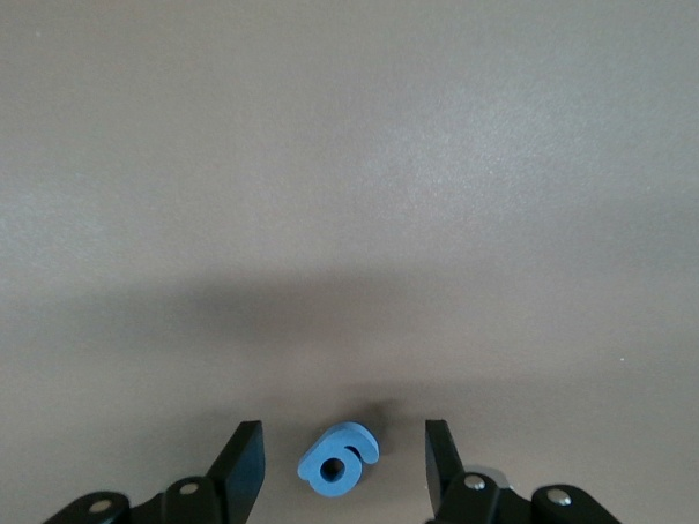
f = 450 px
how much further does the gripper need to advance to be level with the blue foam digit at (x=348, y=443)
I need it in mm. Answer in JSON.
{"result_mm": 18}
